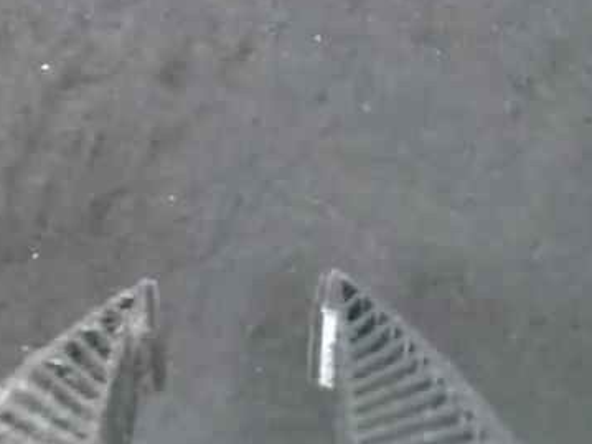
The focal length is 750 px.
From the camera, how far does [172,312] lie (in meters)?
0.152

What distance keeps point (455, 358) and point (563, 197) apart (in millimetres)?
41

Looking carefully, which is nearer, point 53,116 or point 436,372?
point 436,372

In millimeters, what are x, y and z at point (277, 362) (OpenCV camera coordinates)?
(-4, 28, 152)

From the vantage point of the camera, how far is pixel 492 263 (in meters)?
0.159

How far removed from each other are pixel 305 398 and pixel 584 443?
55mm

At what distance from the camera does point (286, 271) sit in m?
0.155

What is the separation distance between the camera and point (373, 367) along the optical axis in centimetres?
10.8

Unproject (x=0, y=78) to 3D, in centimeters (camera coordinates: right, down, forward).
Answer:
(-6.3, -3.1, 15.6)

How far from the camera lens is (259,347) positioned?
0.499ft

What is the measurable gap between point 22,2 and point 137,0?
0.025 meters

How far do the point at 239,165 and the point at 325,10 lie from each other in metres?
0.039

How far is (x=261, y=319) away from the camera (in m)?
0.153

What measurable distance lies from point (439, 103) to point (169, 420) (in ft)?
0.284

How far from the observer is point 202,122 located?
0.158 m

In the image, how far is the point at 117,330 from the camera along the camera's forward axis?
110mm

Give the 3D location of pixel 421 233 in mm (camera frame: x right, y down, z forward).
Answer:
(26, 2, 158)

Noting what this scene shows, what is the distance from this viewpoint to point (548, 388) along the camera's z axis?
0.156 meters

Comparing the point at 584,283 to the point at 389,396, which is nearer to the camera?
the point at 389,396
